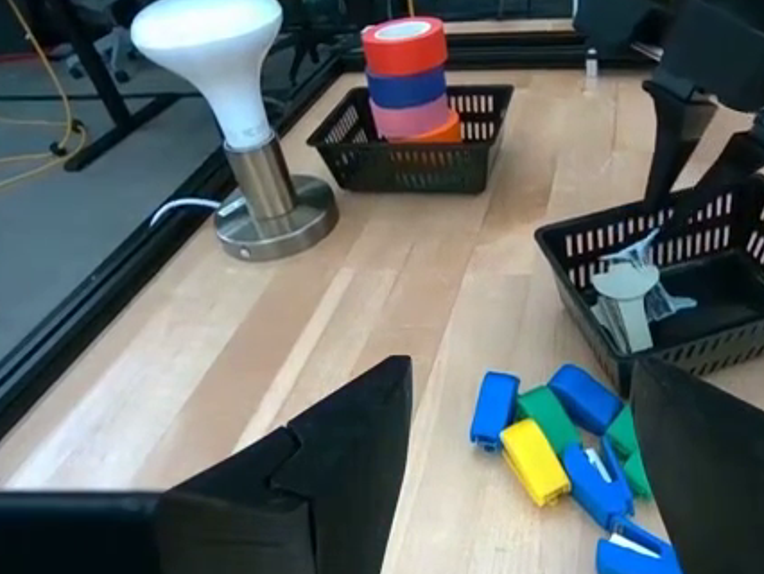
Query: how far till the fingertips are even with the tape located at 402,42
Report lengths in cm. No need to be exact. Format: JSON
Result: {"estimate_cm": 37}
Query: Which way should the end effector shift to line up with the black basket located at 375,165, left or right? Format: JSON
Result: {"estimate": "left"}
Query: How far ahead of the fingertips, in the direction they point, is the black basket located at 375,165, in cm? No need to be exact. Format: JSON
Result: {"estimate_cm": 39}
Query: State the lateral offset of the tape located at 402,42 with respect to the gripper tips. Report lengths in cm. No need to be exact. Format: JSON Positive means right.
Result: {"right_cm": -6}
